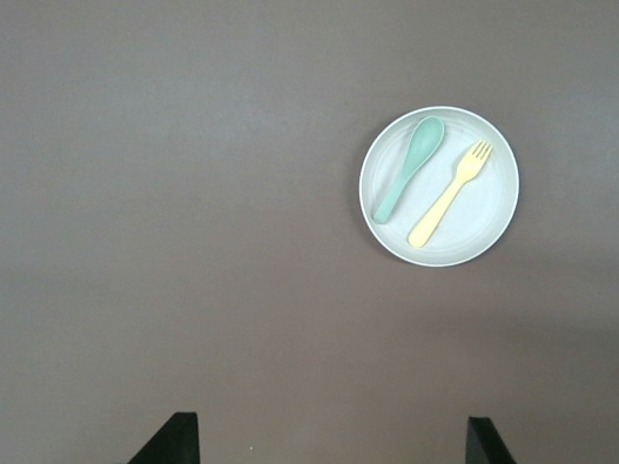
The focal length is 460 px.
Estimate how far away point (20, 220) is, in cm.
62.2
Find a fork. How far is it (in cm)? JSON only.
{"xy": [479, 153], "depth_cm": 57.4}
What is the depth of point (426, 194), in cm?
59.5
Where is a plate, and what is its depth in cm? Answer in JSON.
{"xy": [479, 215], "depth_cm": 59.5}
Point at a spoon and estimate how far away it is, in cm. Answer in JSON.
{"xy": [424, 142], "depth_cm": 56.9}
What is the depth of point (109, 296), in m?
0.640
